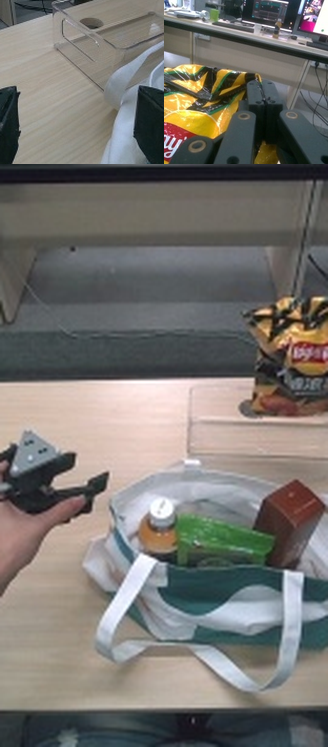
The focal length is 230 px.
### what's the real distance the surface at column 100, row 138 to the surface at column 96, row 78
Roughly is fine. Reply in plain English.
Between the surface at column 100, row 138 and the surface at column 96, row 78, the distance is 9 centimetres.

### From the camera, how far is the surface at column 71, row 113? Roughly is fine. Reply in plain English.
The camera is separated from the surface at column 71, row 113 by 29 centimetres.

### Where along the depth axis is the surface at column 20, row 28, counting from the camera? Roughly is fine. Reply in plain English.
Looking through the camera, the surface at column 20, row 28 is about 44 centimetres away.

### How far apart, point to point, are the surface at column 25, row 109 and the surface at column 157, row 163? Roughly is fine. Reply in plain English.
The direct distance between the surface at column 25, row 109 and the surface at column 157, row 163 works out to 22 centimetres.

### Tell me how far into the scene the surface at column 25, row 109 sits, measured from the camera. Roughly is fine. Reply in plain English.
The surface at column 25, row 109 lies at roughly 29 centimetres from the camera.

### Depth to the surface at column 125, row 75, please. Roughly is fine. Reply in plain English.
In this image, the depth of the surface at column 125, row 75 is roughly 22 centimetres.

